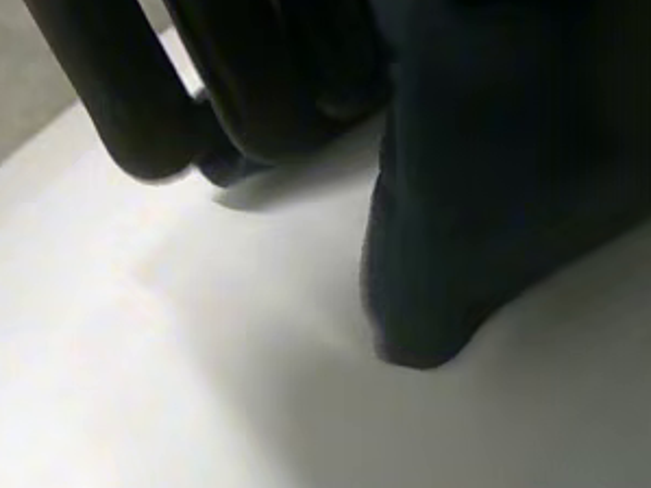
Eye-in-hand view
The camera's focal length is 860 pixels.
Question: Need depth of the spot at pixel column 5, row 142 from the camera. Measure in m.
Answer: The camera is 0.599 metres from the spot at pixel column 5, row 142.

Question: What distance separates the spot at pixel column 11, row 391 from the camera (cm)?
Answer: Roughly 26.6 centimetres from the viewpoint.

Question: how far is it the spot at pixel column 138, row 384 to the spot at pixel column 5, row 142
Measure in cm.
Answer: Close to 42.6 centimetres.

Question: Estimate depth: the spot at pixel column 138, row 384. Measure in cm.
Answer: Maybe 22.4 centimetres.

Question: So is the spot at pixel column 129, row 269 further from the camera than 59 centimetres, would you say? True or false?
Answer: false

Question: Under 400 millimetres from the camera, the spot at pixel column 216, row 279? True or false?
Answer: true

